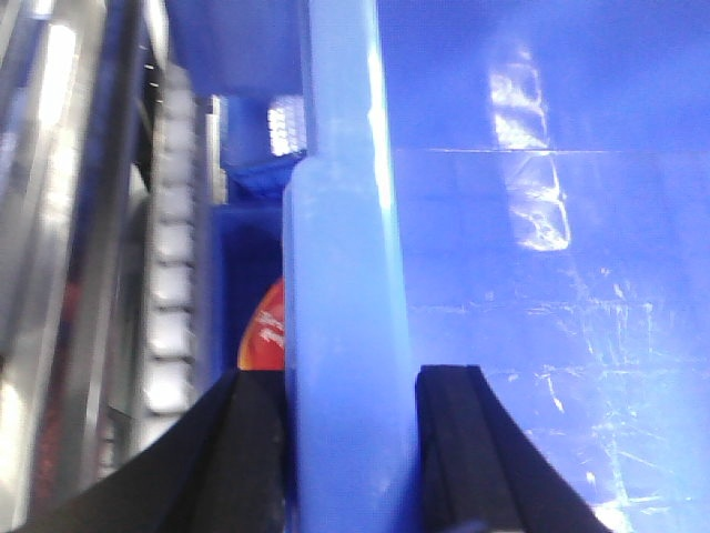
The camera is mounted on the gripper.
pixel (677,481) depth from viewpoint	269mm
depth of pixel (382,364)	93mm
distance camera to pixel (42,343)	352mm
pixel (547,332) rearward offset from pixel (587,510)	216mm
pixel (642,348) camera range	289mm
